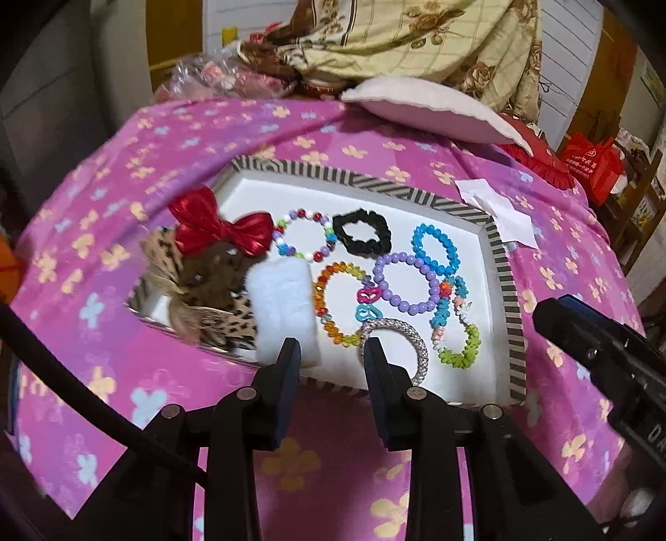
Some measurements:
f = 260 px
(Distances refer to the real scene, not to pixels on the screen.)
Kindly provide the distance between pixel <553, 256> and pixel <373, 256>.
~0.335 m
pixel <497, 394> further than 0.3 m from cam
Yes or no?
No.
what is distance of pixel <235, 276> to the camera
Close to 0.201 m.
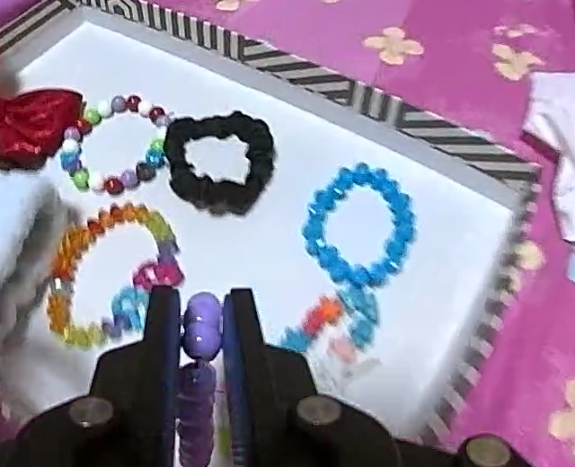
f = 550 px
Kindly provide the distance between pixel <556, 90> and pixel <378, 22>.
~0.138 m
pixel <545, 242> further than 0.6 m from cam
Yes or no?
No.
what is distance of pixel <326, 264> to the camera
Close to 0.260 m.
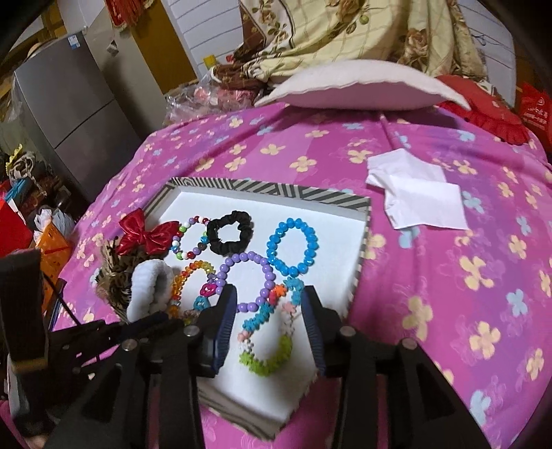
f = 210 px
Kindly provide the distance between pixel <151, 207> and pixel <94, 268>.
~0.197 m
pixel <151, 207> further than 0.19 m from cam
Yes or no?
Yes.
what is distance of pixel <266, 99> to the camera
Close to 0.344 m.
